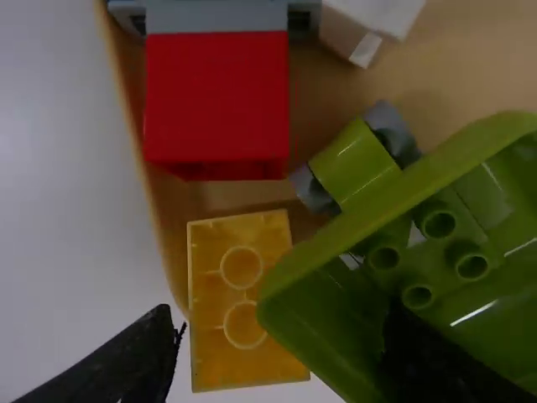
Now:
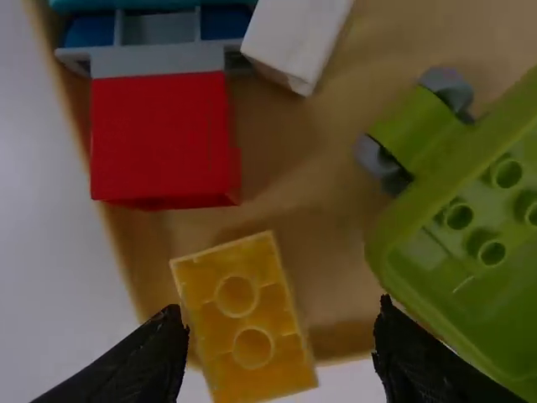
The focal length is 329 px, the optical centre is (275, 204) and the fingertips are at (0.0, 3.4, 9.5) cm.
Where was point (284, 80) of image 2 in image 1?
[351, 43]
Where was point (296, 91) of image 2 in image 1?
[353, 61]
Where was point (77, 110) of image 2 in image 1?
[126, 75]
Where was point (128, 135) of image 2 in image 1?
[183, 95]
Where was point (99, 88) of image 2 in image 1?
[154, 44]
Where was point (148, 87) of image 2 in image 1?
[206, 45]
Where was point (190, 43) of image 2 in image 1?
out of view
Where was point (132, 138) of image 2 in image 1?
[186, 97]
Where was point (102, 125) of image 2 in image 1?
[156, 83]
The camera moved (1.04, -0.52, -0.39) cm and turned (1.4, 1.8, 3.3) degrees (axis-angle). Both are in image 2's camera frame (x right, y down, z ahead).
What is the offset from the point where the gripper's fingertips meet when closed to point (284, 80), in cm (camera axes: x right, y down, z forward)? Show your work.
In image 1: (351, 43)
Lens distortion: small
Corrected for the turn = (351, 43) rotated by (-1.4, -1.8, -3.3) degrees = (330, 50)
Disparity in x = 330 − 284 = 46 px
Pixels from centre = 330 − 275 = 55 px
Depth = (focal length × move right − pixels from centre × move ahead) / disparity = (329 × 1.04 − 55 × (-0.39)) / 46 = (342.16 − (-21.45)) / 46 = 363.61 / 46 = 7.9 cm
Right of the camera = (x − centre x) × depth / focal length = (284 − 275) × 7.9 / 329 = 0.2 cm
Down from the camera = (y − centre y) × depth / focal length = (80 − 204) × 7.9 / 329 = -3.0 cm
From the fingertips = (right, down, depth) − fingertips = (0.2, -3.0, 7.9) − (0.0, 3.4, 9.5) = (0.2, -6.4, -1.6) cm
Is that point where the fingertips would close? no
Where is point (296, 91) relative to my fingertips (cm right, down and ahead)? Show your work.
In image 1: (353, 61)
Lens distortion: small
Corrected for the turn = (353, 61) rotated by (-1.4, -1.8, -3.3) degrees = (333, 67)
Disparity in x = 333 − 296 = 37 px
Pixels from centre = 333 − 275 = 58 px
Depth = (focal length × move right − pixels from centre × move ahead) / disparity = (329 × 1.04 − 58 × (-0.39)) / 37 = (342.16 − (-22.62)) / 37 = 364.78 / 37 = 9.9 cm
Right of the camera = (x − centre x) × depth / focal length = (296 − 275) × 9.9 / 329 = 0.6 cm
Down from the camera = (y − centre y) × depth / focal length = (91 − 204) × 9.9 / 329 = -3.4 cm
From the fingertips = (right, down, depth) − fingertips = (0.6, -3.4, 9.9) − (0.0, 3.4, 9.5) = (0.6, -6.8, 0.4) cm
Is that point where the fingertips would close? no
